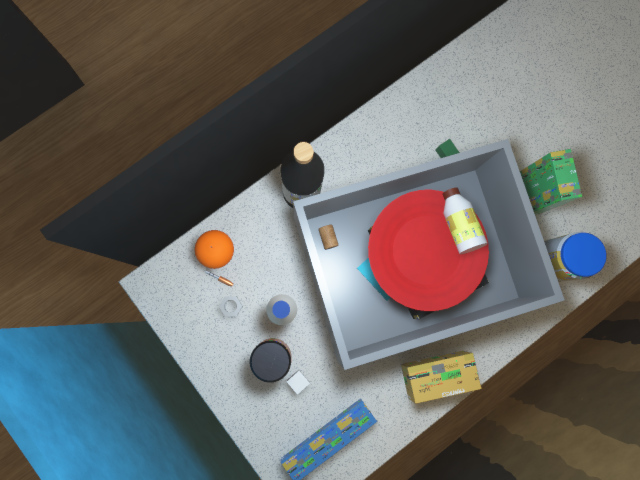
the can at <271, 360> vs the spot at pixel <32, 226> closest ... the can at <271, 360>
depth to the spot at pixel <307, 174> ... 96.8 cm
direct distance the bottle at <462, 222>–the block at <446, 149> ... 21.3 cm
